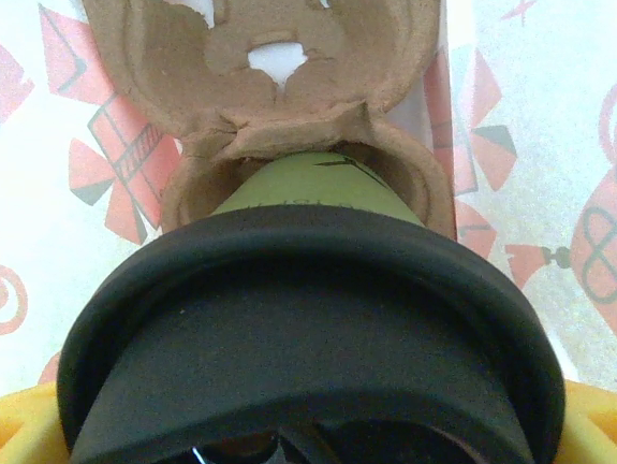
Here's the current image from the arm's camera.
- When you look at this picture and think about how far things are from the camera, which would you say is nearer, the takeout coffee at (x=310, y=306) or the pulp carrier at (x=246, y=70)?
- The takeout coffee
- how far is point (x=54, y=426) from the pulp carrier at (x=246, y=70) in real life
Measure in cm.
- Around 13.6 centimetres
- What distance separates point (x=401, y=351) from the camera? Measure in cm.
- Around 5.3 centimetres
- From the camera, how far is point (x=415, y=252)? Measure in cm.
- Around 5.7 centimetres
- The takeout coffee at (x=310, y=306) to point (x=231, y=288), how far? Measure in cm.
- Around 1.2 centimetres
